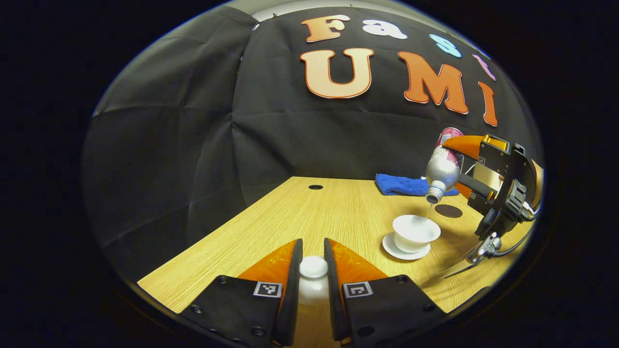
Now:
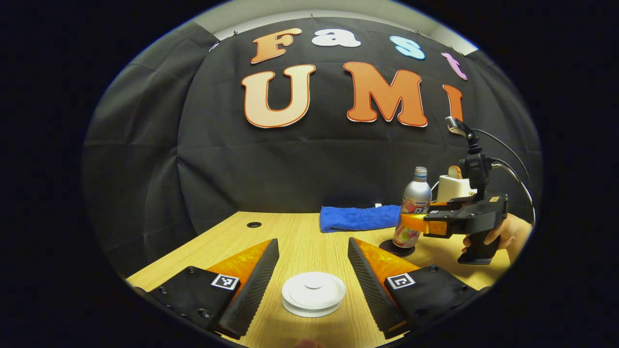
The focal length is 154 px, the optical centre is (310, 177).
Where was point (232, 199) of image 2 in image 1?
[289, 163]
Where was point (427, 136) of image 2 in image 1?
[467, 122]
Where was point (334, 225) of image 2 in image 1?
[395, 188]
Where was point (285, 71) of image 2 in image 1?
[345, 51]
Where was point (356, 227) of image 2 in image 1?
[412, 192]
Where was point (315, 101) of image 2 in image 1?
[375, 79]
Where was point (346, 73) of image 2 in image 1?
[401, 60]
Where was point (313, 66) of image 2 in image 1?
[371, 51]
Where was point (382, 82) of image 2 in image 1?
[431, 72]
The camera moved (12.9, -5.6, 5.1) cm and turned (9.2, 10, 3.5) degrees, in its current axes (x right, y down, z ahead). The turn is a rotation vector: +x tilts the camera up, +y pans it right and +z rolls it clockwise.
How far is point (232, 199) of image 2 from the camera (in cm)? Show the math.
In image 1: (289, 163)
Lens distortion: too large to triangulate
Depth ≈ 59.8 cm
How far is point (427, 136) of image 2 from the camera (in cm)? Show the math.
In image 1: (467, 122)
Lens distortion: too large to triangulate
Depth ≈ 47.8 cm
